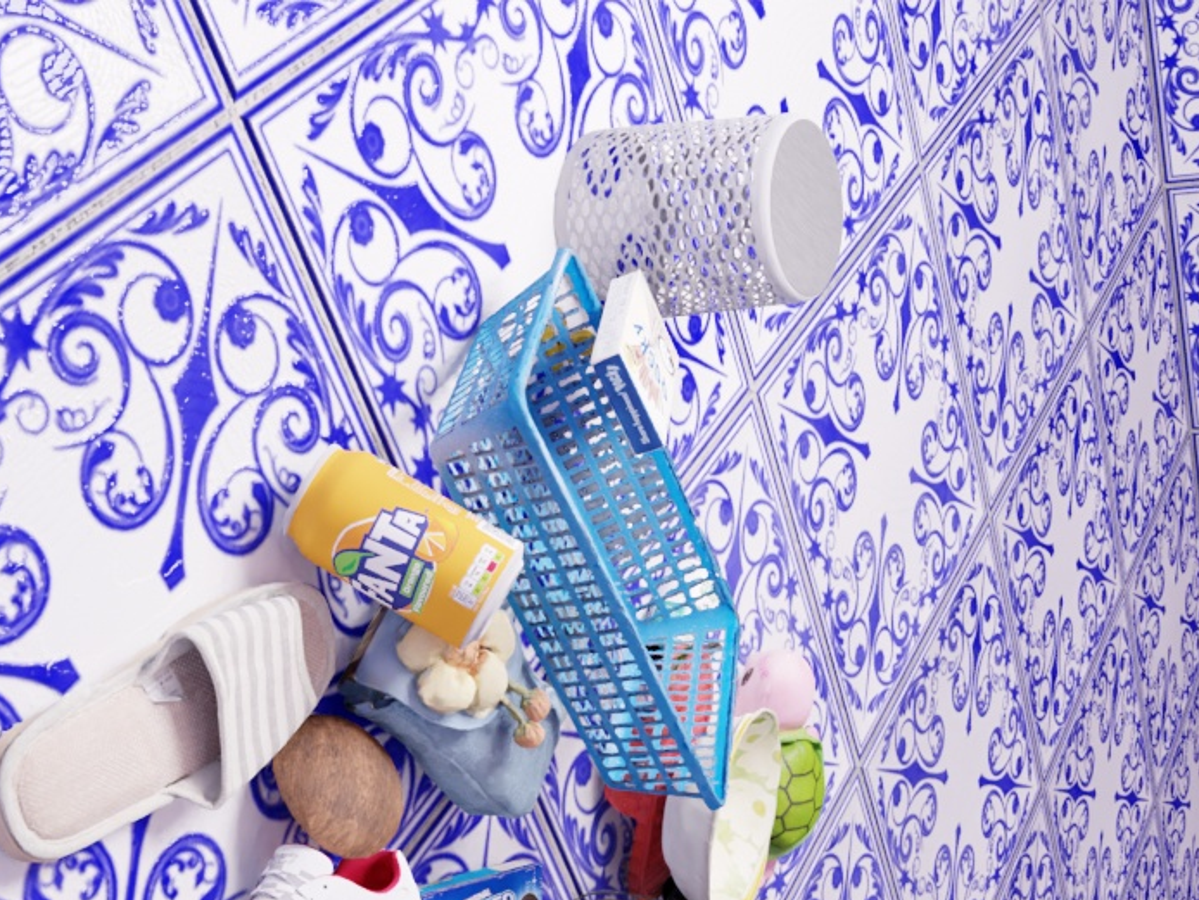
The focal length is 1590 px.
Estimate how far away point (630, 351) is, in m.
1.17
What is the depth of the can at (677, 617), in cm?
140.1
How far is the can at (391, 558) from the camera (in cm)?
101.0
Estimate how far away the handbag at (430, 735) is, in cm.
110.6
